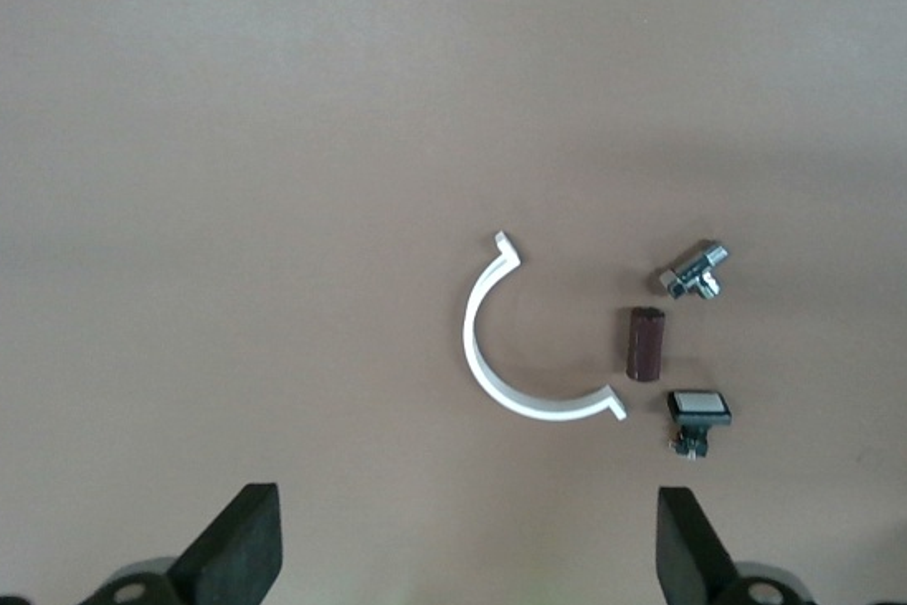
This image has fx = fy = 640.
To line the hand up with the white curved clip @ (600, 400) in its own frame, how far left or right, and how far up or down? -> 9.2 cm right, 8.3 cm down.
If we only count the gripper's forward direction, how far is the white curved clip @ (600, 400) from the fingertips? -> 41.0 cm.
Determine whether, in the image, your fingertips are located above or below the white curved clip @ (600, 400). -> Below.
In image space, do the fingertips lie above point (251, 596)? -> Yes.
